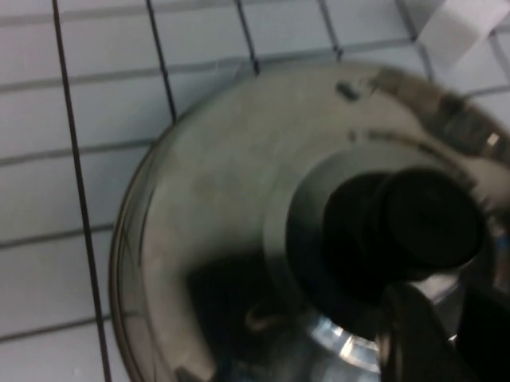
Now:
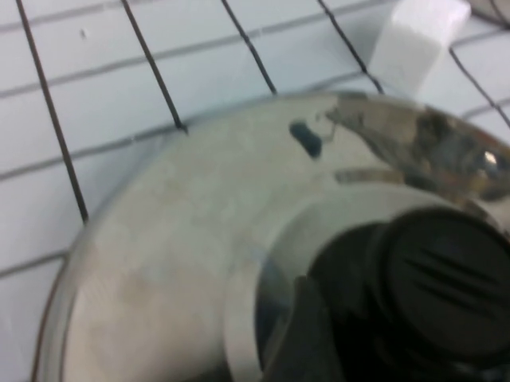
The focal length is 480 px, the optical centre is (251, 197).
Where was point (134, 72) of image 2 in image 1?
out of view
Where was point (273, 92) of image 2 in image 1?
[334, 44]
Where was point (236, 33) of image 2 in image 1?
out of view
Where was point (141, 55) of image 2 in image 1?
out of view
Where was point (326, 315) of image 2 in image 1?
on the gripper
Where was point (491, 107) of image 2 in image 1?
out of view
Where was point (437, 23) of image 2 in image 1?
[483, 12]
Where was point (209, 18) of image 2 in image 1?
out of view
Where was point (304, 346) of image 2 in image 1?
on the gripper
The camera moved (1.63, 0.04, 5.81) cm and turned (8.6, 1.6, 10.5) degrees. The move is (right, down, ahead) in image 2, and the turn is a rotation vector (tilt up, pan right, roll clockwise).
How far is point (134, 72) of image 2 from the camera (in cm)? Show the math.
In image 1: out of view, so can't triangulate
Depth by eye ~ 26.3 cm
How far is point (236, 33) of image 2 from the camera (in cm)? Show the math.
In image 1: out of view, so can't triangulate
Depth by eye ~ 28.5 cm
